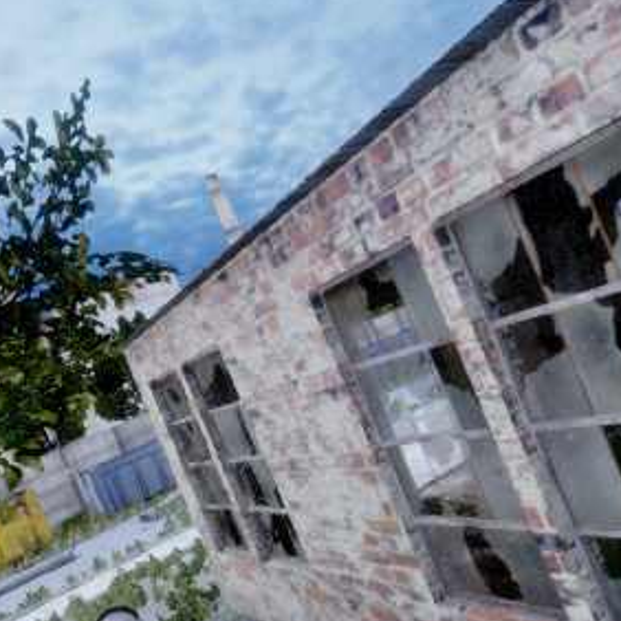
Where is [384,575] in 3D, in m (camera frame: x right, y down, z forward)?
(0.76, 2.75, 7.12)

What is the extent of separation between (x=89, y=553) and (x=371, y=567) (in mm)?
19986

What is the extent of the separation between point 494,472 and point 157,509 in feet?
49.9

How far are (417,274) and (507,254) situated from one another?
1305 millimetres

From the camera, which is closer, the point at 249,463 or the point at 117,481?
the point at 249,463

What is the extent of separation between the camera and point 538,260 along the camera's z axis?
867 centimetres

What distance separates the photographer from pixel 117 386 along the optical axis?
4274cm

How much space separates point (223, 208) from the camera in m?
79.5

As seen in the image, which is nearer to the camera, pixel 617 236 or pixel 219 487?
pixel 219 487

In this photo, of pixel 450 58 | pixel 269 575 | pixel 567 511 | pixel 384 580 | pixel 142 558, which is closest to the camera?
pixel 450 58

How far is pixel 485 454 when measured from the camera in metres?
15.3

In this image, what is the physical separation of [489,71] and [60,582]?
21744mm

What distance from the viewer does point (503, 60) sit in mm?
3952

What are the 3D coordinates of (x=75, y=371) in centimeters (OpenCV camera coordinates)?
(-1359, 363, 4114)

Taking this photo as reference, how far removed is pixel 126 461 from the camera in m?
31.5

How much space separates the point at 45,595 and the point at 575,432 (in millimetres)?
16631

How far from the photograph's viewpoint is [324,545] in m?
8.11

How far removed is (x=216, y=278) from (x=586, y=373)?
4.67m

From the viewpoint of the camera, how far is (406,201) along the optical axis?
5.00m

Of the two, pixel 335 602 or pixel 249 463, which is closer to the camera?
pixel 335 602

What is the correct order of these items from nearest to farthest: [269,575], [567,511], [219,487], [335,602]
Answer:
[567,511]
[335,602]
[269,575]
[219,487]

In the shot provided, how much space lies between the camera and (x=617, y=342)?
18007 mm

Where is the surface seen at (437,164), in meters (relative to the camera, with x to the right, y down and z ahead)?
(0.83, -0.94, 4.63)
